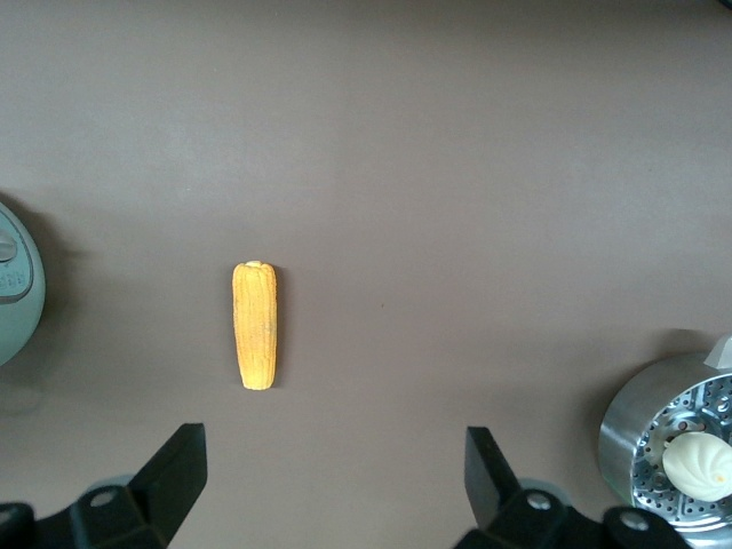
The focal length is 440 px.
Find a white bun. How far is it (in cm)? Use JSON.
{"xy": [700, 462], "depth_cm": 51.0}
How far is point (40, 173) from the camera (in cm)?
54.9
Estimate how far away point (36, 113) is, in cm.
54.1
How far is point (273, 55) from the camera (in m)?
0.524
